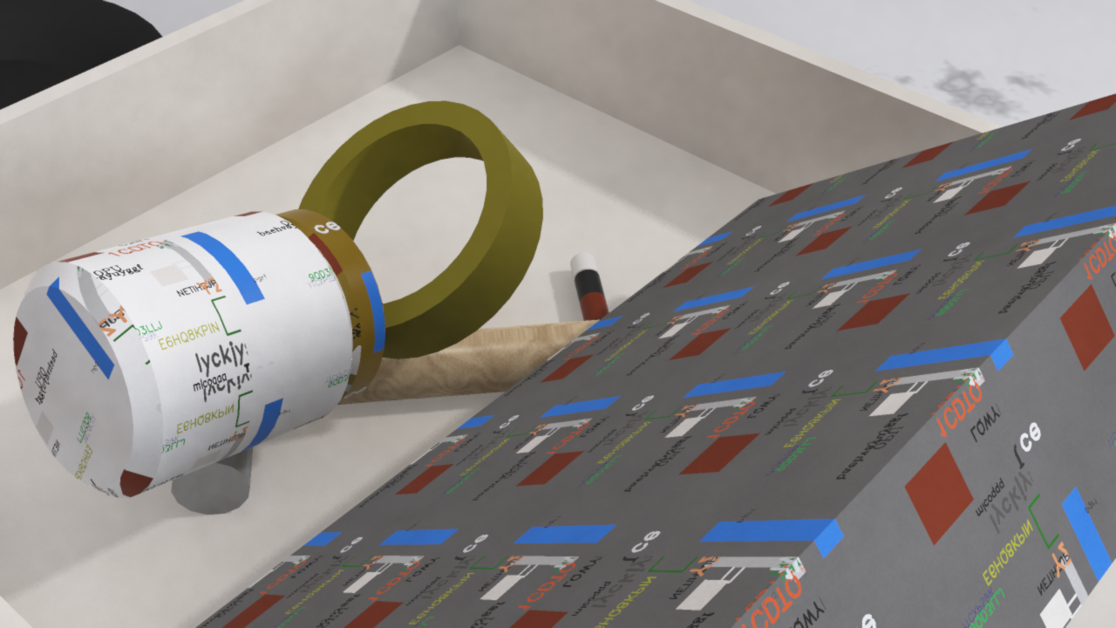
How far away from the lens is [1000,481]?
0.275 m

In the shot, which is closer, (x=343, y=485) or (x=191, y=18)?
(x=343, y=485)

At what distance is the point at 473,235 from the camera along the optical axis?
1.558ft

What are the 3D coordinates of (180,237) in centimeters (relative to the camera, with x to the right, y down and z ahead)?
(-11.9, -2.4, 43.0)

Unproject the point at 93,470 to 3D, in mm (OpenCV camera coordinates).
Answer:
(-142, 48, 417)

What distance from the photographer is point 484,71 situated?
2.336 feet

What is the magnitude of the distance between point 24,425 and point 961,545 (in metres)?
0.375

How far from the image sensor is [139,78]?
1.908 ft

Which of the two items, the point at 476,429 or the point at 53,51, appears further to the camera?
the point at 53,51

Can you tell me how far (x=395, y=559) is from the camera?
0.352m

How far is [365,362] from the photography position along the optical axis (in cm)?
46.2

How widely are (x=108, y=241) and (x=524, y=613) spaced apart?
0.388 metres

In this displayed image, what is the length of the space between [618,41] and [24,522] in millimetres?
343

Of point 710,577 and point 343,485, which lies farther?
point 343,485

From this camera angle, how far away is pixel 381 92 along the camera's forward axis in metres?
0.696

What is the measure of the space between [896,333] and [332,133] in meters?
0.407

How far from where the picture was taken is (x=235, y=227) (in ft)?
1.451

